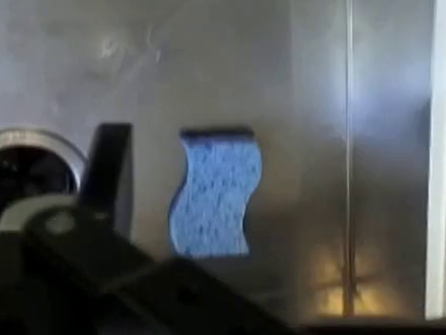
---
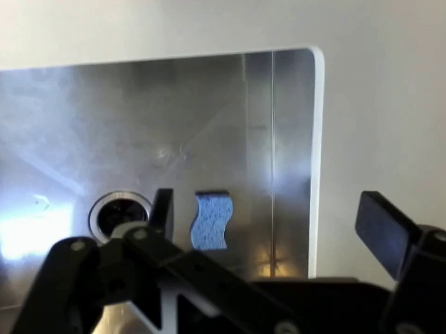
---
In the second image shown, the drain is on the left.
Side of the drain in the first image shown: left.
